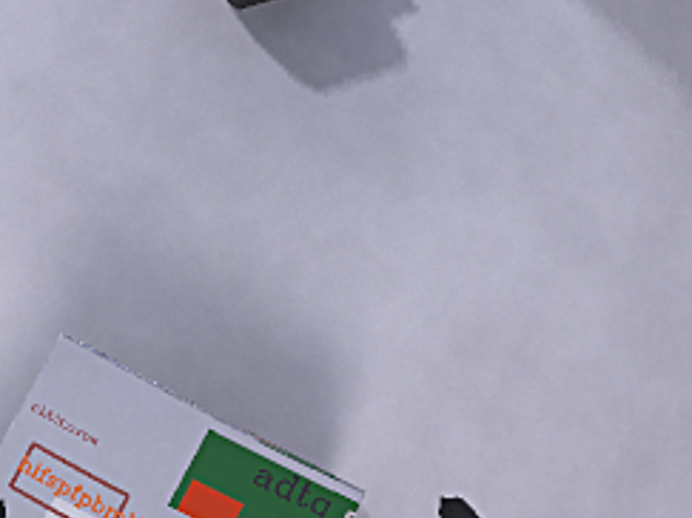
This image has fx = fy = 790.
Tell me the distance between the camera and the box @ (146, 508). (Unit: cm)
21.3cm
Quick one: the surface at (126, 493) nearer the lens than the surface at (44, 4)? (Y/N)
Y
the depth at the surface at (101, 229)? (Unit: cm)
26.3cm
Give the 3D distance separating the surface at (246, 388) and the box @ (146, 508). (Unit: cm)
6.5cm
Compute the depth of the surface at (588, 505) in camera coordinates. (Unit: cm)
29.3cm
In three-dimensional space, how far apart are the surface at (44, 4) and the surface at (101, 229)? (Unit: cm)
9.0cm
